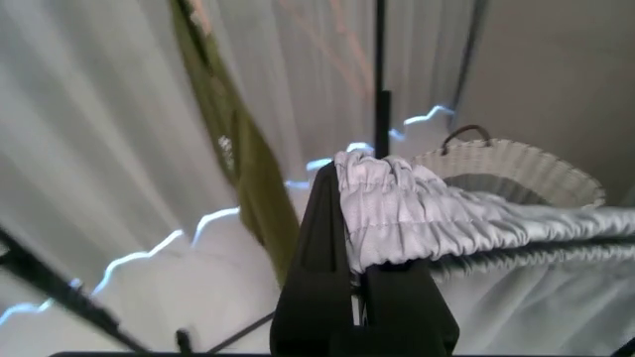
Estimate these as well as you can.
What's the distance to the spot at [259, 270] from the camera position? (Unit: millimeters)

I'd estimate 1258 millimeters.

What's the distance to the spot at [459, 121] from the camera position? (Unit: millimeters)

I'd estimate 1694 millimeters.

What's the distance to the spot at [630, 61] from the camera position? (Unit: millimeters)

I'd estimate 1048 millimeters.

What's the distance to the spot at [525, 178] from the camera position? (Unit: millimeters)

I'd estimate 966 millimeters.

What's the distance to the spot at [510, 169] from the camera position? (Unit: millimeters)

I'd estimate 984 millimeters.

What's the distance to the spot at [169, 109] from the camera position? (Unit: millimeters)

I'd estimate 1101 millimeters.

